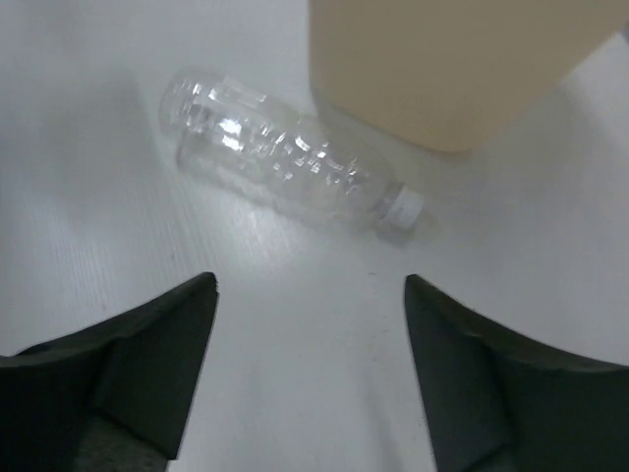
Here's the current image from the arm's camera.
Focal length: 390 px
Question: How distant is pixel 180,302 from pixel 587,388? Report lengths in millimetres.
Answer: Roughly 101 millimetres.

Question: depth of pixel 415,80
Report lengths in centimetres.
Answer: Roughly 26.3 centimetres.

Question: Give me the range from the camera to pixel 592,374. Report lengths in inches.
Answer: Roughly 1.7 inches.

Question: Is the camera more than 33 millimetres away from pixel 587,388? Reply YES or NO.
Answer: YES.

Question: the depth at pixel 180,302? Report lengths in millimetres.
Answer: Roughly 114 millimetres.

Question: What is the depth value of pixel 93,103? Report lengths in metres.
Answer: Roughly 0.321 metres.

